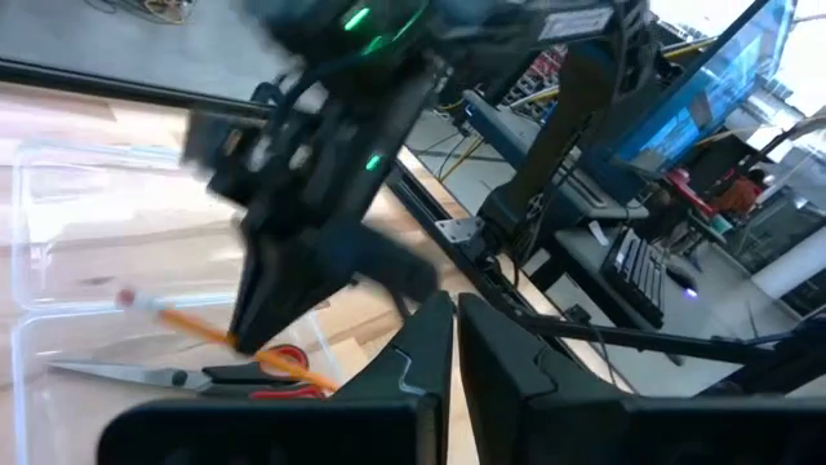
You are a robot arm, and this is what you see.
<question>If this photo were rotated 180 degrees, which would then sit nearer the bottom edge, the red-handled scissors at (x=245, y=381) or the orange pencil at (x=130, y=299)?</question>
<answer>the orange pencil</answer>
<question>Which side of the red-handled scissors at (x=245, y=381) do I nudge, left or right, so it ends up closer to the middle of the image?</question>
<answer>left</answer>
